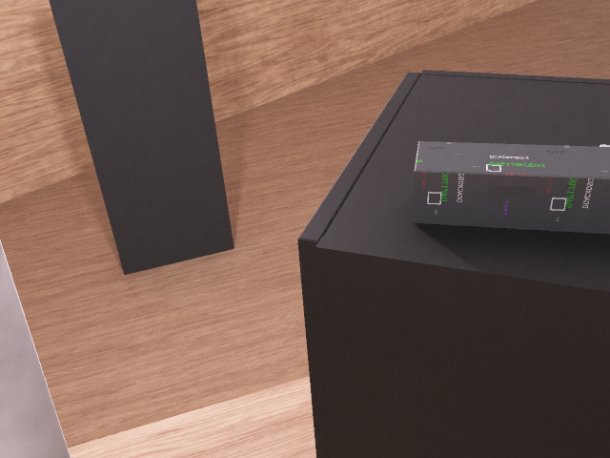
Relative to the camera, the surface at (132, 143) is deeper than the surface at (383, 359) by 156.6 cm.
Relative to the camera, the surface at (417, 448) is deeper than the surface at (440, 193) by 6.5 cm.
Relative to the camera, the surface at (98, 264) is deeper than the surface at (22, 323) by 186.1 cm.
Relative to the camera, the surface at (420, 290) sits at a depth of 36.6 cm.
